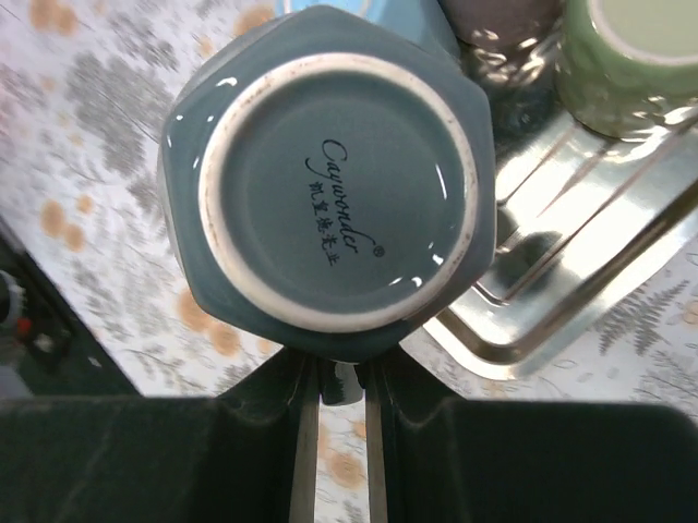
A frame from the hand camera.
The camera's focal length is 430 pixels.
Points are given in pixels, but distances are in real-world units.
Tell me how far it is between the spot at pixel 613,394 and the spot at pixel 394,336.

235 millimeters

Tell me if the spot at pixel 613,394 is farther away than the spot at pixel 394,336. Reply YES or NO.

YES

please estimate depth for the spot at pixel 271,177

70 millimeters

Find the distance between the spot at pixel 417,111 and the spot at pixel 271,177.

26 millimeters

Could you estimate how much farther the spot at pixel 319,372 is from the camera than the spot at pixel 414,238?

29 millimeters

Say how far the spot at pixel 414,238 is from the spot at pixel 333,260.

15 millimeters

